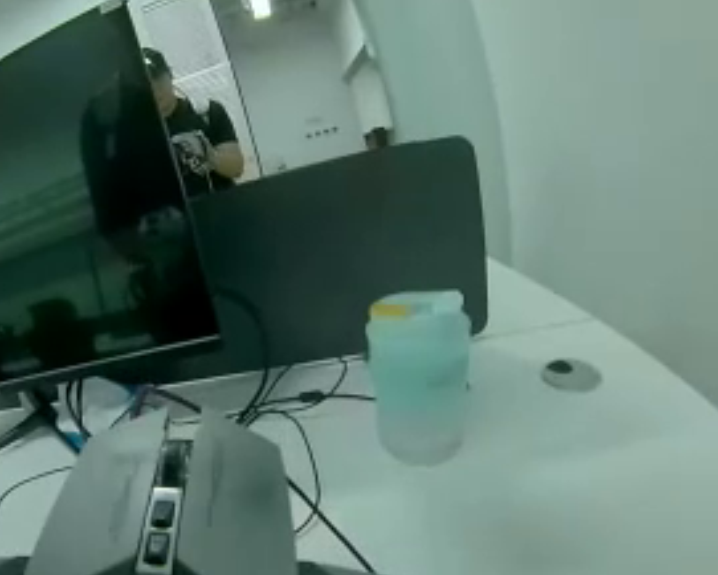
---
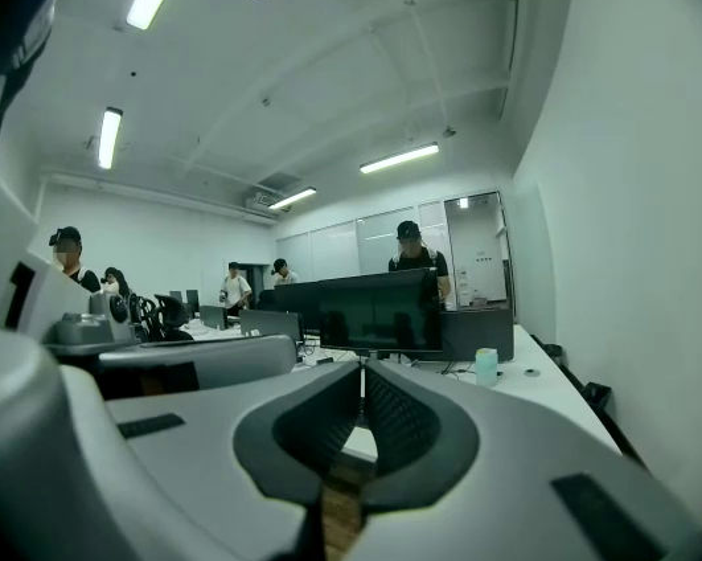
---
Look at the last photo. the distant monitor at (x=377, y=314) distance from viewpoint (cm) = 89
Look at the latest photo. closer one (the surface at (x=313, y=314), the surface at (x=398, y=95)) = surface at (x=313, y=314)
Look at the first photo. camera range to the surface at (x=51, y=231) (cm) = 31
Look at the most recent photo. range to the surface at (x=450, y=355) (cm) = 83
